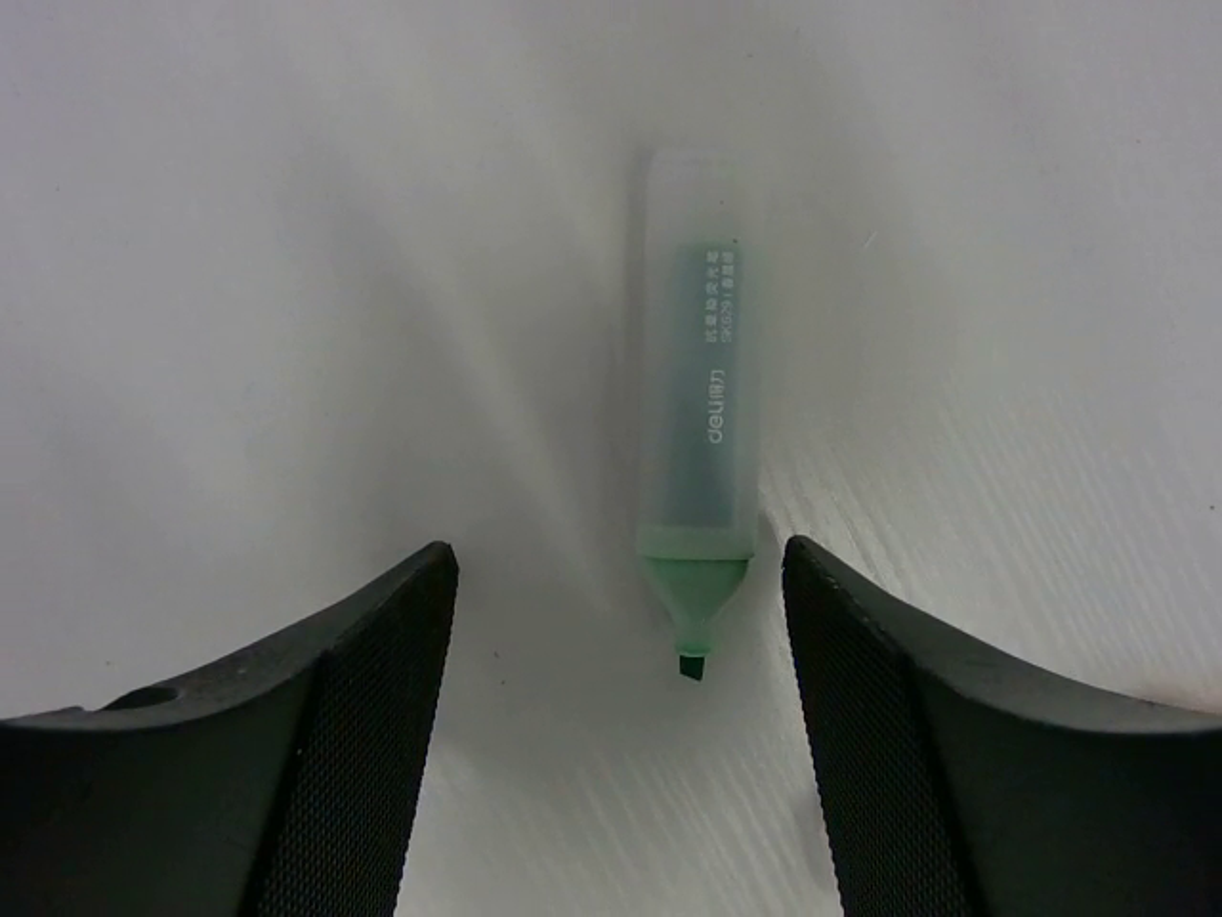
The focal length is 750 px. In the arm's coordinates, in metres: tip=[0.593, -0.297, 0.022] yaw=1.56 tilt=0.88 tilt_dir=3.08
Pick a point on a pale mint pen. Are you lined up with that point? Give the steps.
Pale mint pen: pixel (701, 316)
Spot straight below the gripper: (613, 554)
Offset right in the image: about 0.018 m
Offset up in the image: about 0.046 m
Image right, in the arm's axes = (cos(yaw), sin(yaw)) = (cos(1.56), sin(1.56)) = (0.011, 1.000)
Image up, in the arm's axes = (-sin(yaw), cos(yaw)) = (-1.000, 0.011)
Move = offset right * image right + offset up * image up = 0.018 * (0.011, 1.000) + 0.046 * (-1.000, 0.011) = (-0.046, 0.019) m
New position = tip + move = (0.593, -0.297) + (-0.046, 0.019) = (0.547, -0.278) m
Length of the move = sqrt((-0.046)^2 + 0.019^2) = 0.050 m
Lined up (within 0.02 m)? 0.050 >= 0.02, so no
